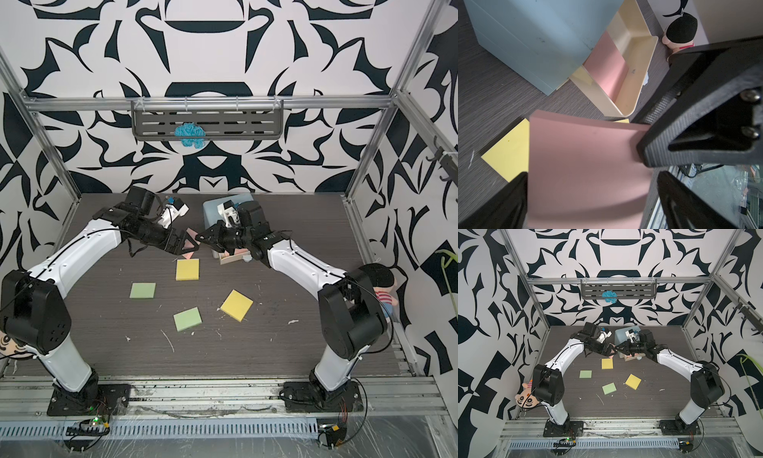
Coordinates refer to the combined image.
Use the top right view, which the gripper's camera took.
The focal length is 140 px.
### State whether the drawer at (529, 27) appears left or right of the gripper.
My answer: left.

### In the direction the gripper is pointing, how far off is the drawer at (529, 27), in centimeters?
About 8.1 centimeters.

